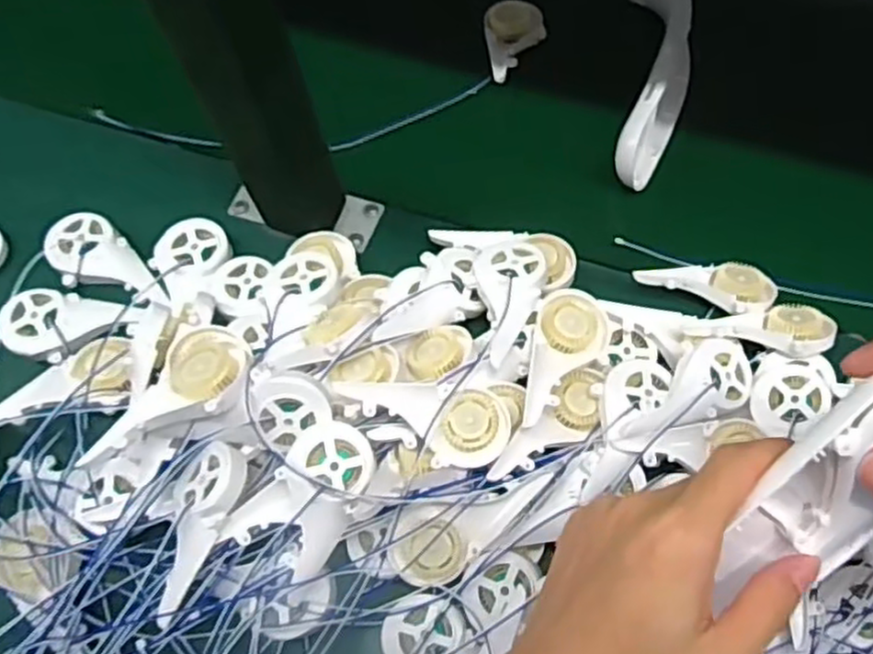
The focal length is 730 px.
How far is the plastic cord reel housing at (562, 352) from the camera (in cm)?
41.8
